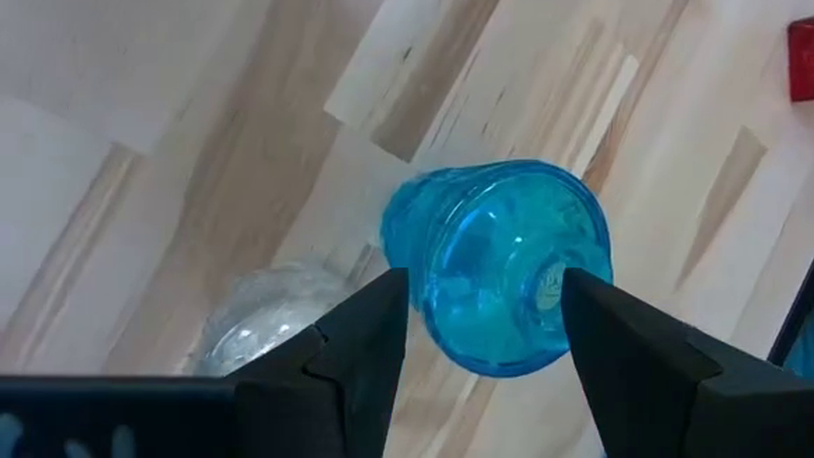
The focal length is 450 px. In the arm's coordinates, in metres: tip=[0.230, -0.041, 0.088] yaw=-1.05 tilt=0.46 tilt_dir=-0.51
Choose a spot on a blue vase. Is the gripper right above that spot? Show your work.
Blue vase: at (495, 265)
Going straight down, the gripper lands at: (454, 268)
Error right in the image ≈ 0.012 m
Error up in the image ≈ 0.000 m
Image right, in the arm's axes = (cos(yaw), sin(yaw)) = (cos(-1.05), sin(-1.05)) = (0.498, -0.867)
Image up, in the arm's axes = (-sin(yaw), cos(yaw)) = (0.867, 0.498)
Move = error right × image right + error up × image up = 0.012 × (0.498, -0.867) + 0.000 × (0.867, 0.498) = (0.006, -0.010) m
Goal = tip + move = (0.230, -0.041) + (0.006, -0.010) = (0.236, -0.051) m
Distance to move = √(0.006² + (-0.010)²) = 0.012 m
Lined up (within 0.02 m)? 0.012 < 0.02, so yes
